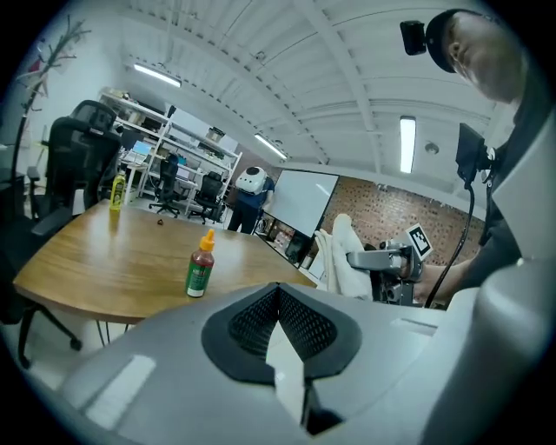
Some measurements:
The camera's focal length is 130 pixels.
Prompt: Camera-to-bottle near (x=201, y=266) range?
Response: The bottle near (x=201, y=266) sits about 0.27 metres away.

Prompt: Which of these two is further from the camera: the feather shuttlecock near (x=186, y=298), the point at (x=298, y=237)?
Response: This image doesn't seem to have a feather shuttlecock in it.

